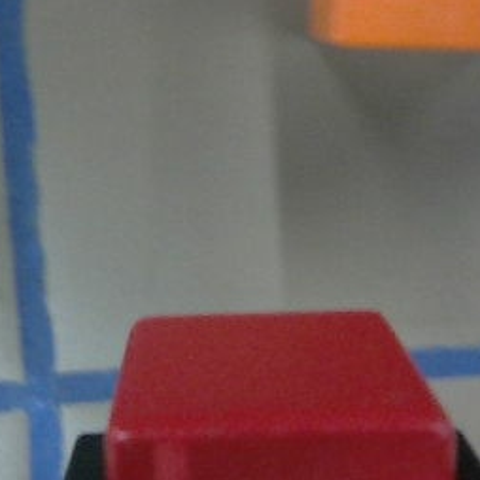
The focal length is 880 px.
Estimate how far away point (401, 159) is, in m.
0.247
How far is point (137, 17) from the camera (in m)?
0.242
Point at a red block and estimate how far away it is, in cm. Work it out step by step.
Pixel: (280, 445)
Opposite edges: (106, 464), (454, 464)
Size in the image = 454 - 106 = 348 px
Physical size ~ 5.0 cm
Distance = focal length * physical size / size in the image = 880 * 5.0 / 348 = 12.6 cm
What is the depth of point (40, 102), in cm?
24.6
